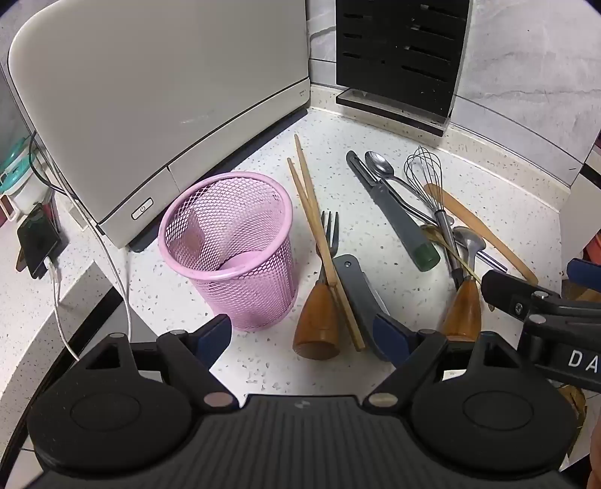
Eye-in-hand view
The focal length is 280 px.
Which of the two, pixel x=478, y=315 or pixel x=502, y=72, is further from the camera?
pixel x=502, y=72
Pixel x=151, y=132: more than 500 millimetres from the lens or not? (yes/no)
no
What distance separates pixel x=168, y=176 from the camera? (in mm) Spell it out.
two hundred seventy-seven millimetres
what is distance of pixel x=252, y=212 to the camera
(in mm) Spell it out.
two hundred twenty-four millimetres
How far away from the viewer does pixel x=210, y=71 sit? (in mm) Spell it out.
two hundred forty-eight millimetres
From this vantage point, how far off is pixel x=449, y=79? (in mm) Spell it out.
two hundred forty-seven millimetres
distance pixel x=478, y=315 and pixel x=252, y=212
(in mm) Spell it out.
two hundred five millimetres
How much is the distance from pixel x=449, y=79 to pixel x=151, y=132? (in mm) Spell it out.
three hundred twenty-eight millimetres
